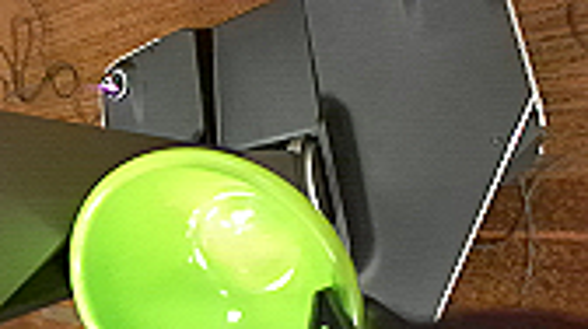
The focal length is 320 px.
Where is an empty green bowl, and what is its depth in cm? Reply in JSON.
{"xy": [215, 246], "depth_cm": 15.7}
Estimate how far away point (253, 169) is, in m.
0.109
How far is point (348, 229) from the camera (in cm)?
37.6
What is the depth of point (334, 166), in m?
0.360
